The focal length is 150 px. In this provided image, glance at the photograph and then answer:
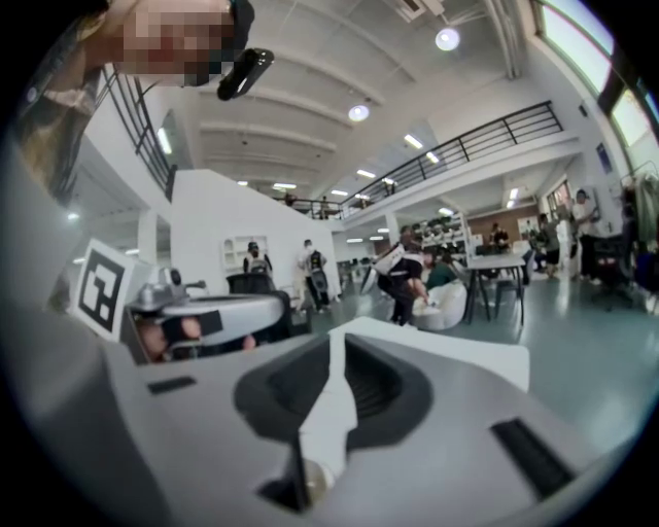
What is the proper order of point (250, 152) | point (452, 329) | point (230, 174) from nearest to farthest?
1. point (452, 329)
2. point (250, 152)
3. point (230, 174)

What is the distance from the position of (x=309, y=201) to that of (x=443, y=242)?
475.2 centimetres

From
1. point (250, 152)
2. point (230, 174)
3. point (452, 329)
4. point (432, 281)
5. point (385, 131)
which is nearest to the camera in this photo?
point (452, 329)

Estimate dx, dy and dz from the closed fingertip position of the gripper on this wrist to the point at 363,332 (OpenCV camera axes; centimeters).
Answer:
(13.5, 26.4, 51.7)

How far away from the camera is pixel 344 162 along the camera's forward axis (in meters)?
5.83

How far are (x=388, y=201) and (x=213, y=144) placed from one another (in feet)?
20.86

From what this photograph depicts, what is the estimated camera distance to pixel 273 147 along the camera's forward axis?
5.01 metres

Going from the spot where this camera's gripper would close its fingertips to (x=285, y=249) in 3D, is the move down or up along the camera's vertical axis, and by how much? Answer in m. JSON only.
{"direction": "up", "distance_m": 0.284}

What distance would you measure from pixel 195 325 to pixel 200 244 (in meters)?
3.56

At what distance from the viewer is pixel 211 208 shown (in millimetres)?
2704

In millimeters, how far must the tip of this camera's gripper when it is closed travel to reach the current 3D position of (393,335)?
569

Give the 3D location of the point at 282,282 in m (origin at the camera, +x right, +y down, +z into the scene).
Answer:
(-1.169, 0.526, 3.397)

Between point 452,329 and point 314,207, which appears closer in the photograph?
point 452,329

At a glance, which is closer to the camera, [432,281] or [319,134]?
[432,281]

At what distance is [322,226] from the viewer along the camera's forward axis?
4.31 metres

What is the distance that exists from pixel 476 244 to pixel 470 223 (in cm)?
99.8

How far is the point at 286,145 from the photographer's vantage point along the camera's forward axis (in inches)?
200.48

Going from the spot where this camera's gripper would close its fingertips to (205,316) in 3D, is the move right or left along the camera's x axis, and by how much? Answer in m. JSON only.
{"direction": "left", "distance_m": 0.092}

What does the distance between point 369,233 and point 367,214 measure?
1599mm

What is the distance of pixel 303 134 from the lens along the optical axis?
193.40 inches

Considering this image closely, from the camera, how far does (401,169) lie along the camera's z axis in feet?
13.77

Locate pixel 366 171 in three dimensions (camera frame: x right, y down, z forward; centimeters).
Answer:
(142.9, -396.0, 635.4)

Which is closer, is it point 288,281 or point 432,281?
point 432,281

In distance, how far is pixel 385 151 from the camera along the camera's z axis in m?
5.11

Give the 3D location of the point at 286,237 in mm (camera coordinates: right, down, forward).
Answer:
(-1136, -532, 3603)

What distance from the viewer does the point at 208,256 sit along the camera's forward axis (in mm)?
2591

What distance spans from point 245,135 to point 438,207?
7040mm
